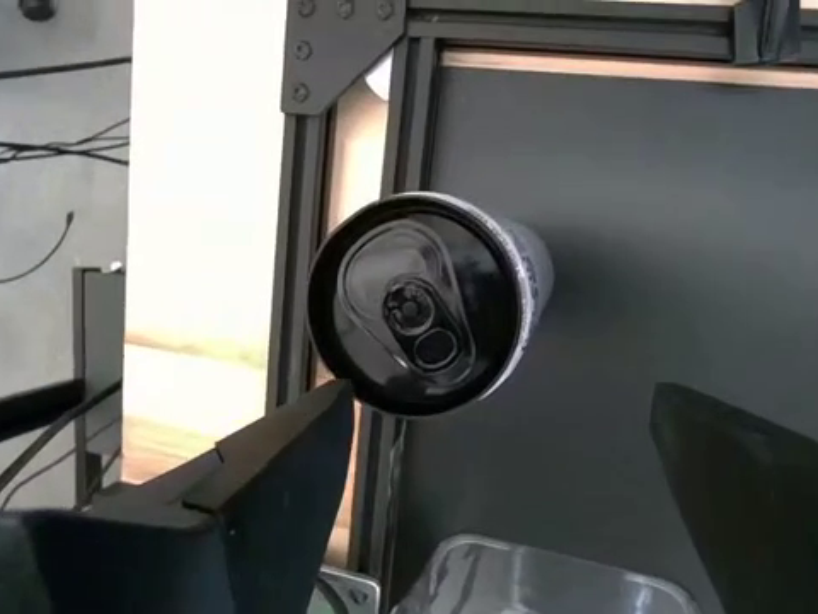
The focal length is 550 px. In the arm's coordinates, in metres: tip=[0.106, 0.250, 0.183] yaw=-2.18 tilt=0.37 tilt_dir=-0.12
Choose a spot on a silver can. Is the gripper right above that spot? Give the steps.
Silver can: pixel (420, 307)
Spot straight below the gripper: (536, 342)
Error right in the image ~ -0.022 m
Error up in the image ~ 0.020 m
Image right, in the arm's axes = (cos(yaw), sin(yaw)) = (cos(-2.18), sin(-2.18)) = (-0.572, -0.820)
Image up, in the arm's axes = (-sin(yaw), cos(yaw)) = (0.820, -0.572)
Move = error right * image right + error up * image up = -0.022 * (-0.572, -0.820) + 0.020 * (0.820, -0.572) = (0.029, 0.007) m
New position = tip + move = (0.106, 0.250) + (0.029, 0.007) = (0.135, 0.257) m
Length of the move = sqrt(0.029**2 + 0.007**2) = 0.030 m
Lined up (within 0.02 m)? 0.030 >= 0.02, so no
